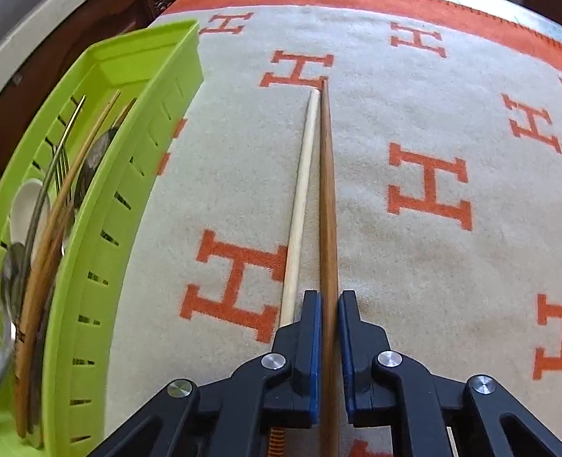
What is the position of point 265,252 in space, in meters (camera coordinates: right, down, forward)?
(-0.007, 0.011, 0.143)

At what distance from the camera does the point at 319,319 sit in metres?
0.101

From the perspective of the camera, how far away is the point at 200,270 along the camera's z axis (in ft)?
0.474

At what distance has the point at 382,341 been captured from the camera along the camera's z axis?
0.083 metres

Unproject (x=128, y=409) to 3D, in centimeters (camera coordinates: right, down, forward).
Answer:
(-8.2, 9.0, 12.0)

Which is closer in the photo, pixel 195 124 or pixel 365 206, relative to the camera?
pixel 365 206

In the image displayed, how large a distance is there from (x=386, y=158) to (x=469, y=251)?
67 mm

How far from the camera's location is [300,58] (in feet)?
0.652

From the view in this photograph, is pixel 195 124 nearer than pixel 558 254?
No

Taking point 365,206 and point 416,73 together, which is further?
point 416,73

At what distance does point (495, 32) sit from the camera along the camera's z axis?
20.1 cm

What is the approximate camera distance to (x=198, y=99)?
19.5 centimetres

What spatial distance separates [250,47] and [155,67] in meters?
0.078

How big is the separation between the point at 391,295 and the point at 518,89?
201mm

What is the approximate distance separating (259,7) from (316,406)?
0.321 metres

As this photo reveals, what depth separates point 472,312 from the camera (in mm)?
116

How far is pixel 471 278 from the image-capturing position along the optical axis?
12.2 centimetres
